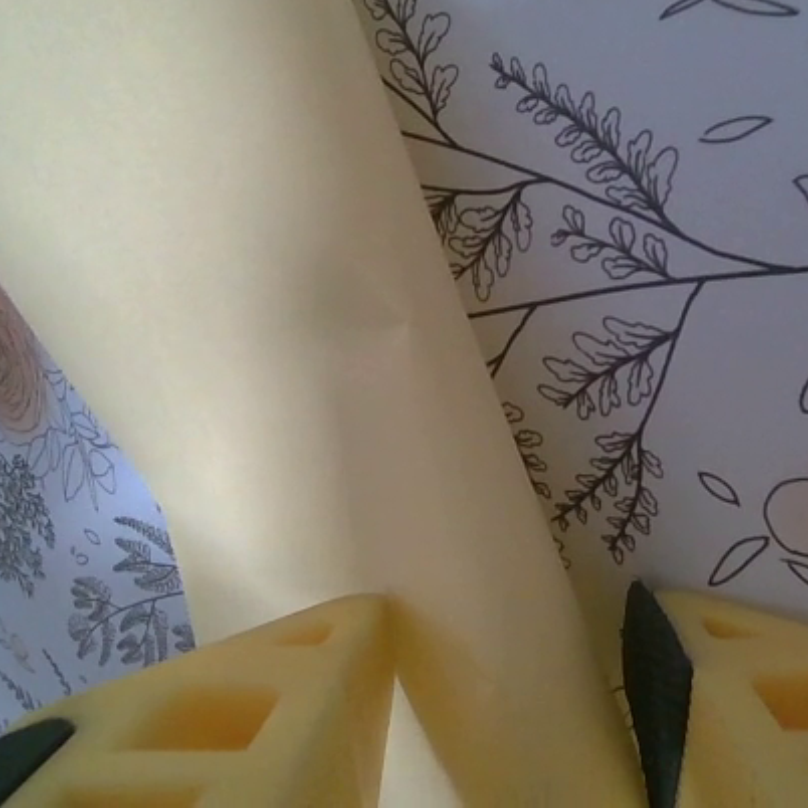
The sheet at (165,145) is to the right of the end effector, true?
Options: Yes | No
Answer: No
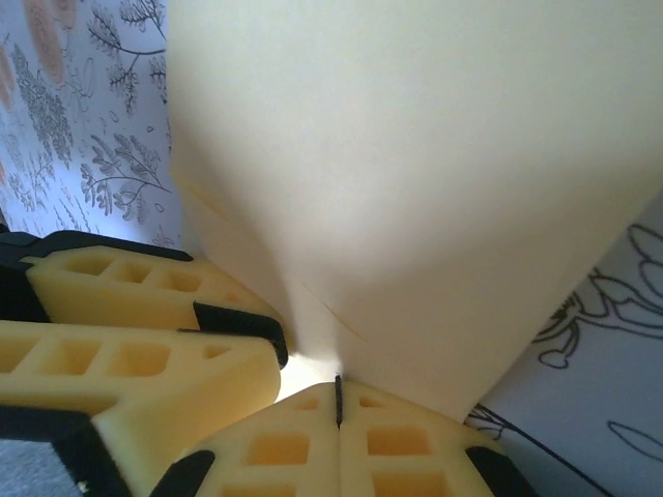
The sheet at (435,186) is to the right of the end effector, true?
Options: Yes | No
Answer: Yes
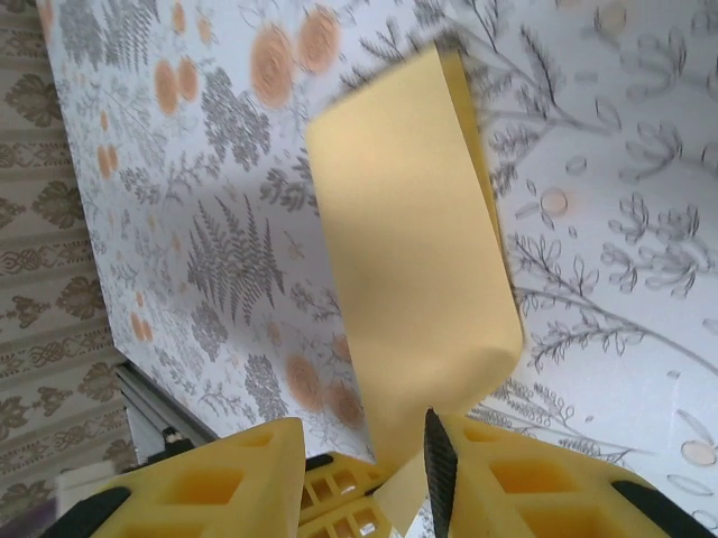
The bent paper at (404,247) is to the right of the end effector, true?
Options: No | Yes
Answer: Yes
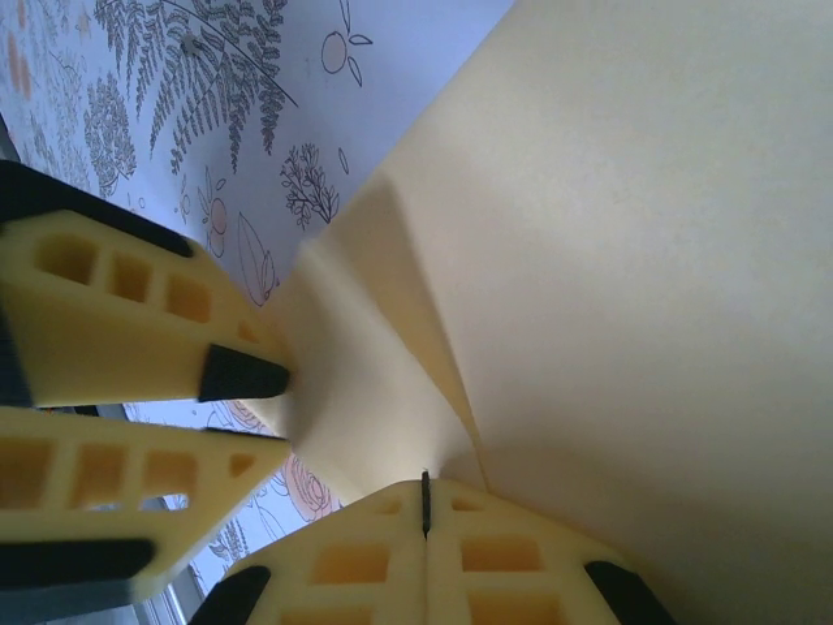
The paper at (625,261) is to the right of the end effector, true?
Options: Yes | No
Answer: Yes
